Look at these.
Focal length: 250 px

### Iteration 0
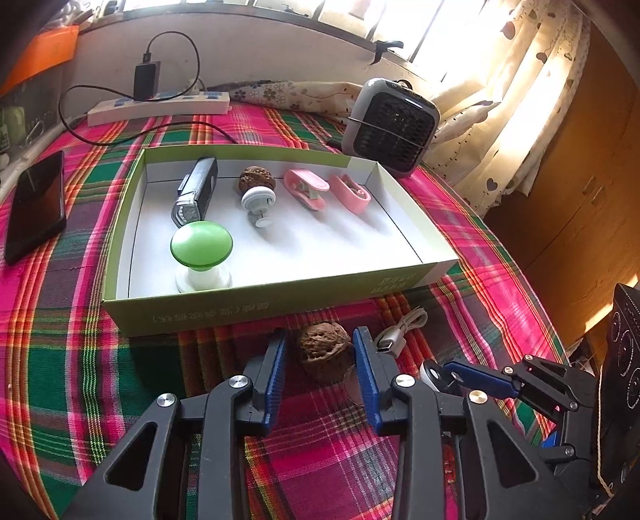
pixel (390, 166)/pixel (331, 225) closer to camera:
pixel (331, 225)
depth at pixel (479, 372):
128 millimetres
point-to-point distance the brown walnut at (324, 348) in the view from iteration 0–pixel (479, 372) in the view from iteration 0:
108 millimetres

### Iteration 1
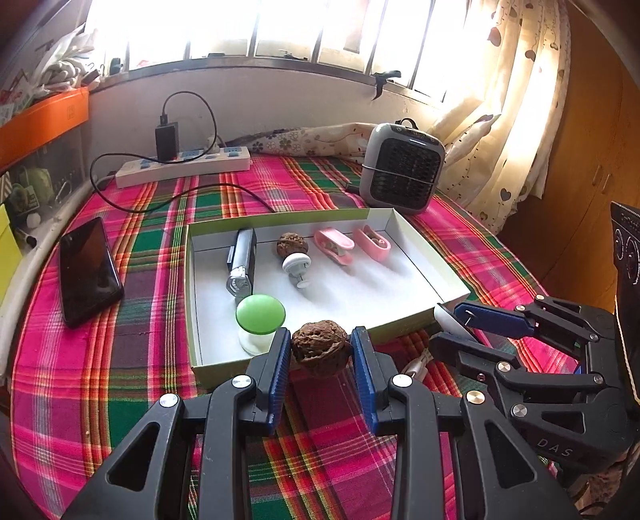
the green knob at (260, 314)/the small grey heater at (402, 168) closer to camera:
the green knob

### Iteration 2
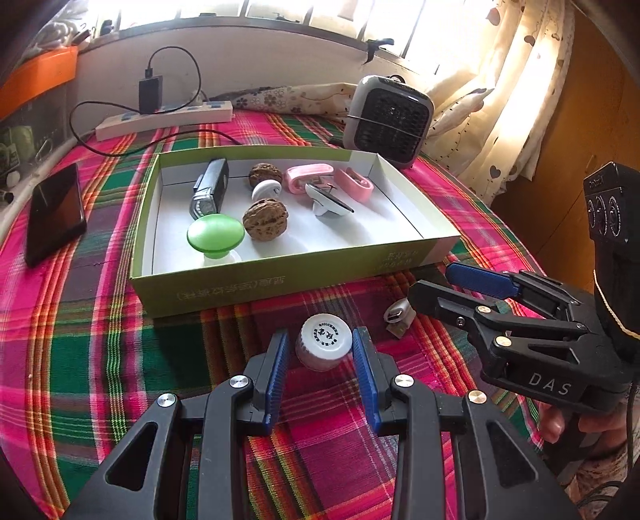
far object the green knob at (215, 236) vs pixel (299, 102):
pixel (299, 102)
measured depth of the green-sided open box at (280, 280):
135 millimetres
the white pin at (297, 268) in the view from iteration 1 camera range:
218 millimetres
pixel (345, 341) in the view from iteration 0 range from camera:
116 millimetres

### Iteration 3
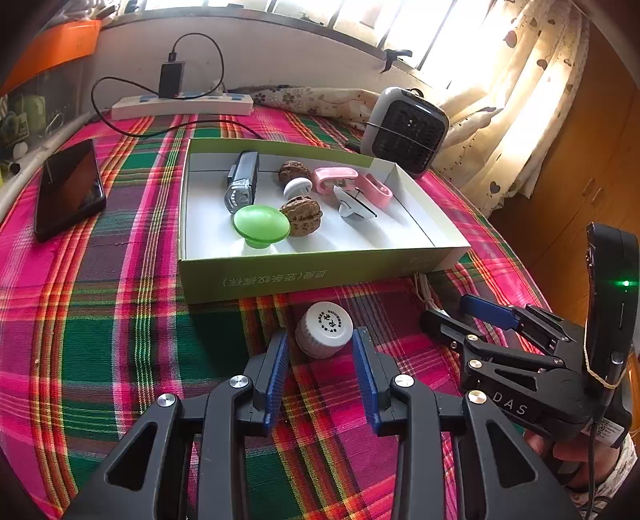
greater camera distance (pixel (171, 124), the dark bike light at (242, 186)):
pixel (171, 124)
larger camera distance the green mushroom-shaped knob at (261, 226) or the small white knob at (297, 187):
the small white knob

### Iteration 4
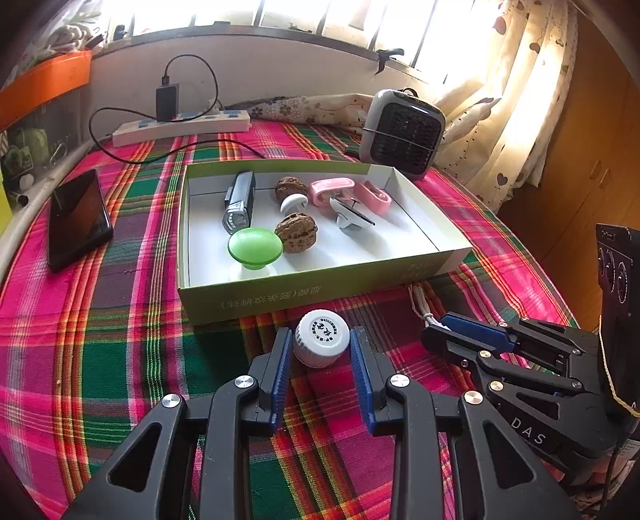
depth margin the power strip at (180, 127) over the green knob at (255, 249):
171 millimetres
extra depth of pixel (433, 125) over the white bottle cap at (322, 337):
168 millimetres
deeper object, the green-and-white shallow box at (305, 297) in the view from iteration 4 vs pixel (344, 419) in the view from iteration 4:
the green-and-white shallow box at (305, 297) in the view from iteration 4

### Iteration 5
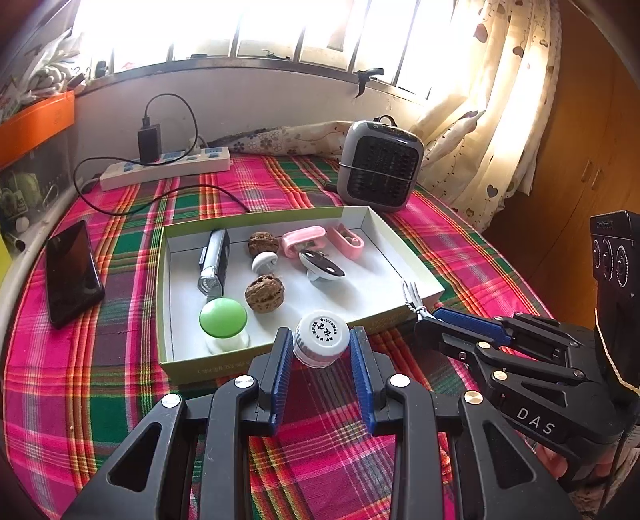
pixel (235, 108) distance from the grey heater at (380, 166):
348 millimetres
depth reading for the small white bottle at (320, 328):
120 millimetres
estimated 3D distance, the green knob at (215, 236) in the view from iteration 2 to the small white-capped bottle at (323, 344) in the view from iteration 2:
79 millimetres
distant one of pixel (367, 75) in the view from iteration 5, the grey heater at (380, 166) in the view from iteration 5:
pixel (367, 75) in the view from iteration 5
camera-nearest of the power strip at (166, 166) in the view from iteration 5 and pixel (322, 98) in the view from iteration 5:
the power strip at (166, 166) in the view from iteration 5
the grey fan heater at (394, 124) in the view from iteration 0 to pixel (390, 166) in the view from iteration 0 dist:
63 millimetres
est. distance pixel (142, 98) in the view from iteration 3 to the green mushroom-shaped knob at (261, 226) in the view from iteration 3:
402 millimetres
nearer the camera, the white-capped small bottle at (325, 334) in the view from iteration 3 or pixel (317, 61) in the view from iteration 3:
the white-capped small bottle at (325, 334) in the view from iteration 3
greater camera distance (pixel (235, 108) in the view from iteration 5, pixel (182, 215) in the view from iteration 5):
pixel (235, 108) in the view from iteration 5
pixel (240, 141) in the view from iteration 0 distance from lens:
262 millimetres
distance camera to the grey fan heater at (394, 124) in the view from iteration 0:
272 millimetres
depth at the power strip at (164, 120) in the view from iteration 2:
287 millimetres
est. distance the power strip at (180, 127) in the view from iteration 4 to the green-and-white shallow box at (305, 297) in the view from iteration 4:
375 millimetres
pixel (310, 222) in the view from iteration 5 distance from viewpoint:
277 millimetres
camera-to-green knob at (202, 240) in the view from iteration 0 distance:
113 millimetres
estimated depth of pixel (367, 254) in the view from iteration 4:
210 millimetres
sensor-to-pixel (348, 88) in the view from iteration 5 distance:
471 millimetres
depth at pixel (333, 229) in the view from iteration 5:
278 millimetres
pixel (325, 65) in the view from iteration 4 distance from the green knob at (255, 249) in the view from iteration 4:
530 millimetres
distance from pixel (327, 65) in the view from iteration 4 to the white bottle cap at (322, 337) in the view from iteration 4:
580 millimetres
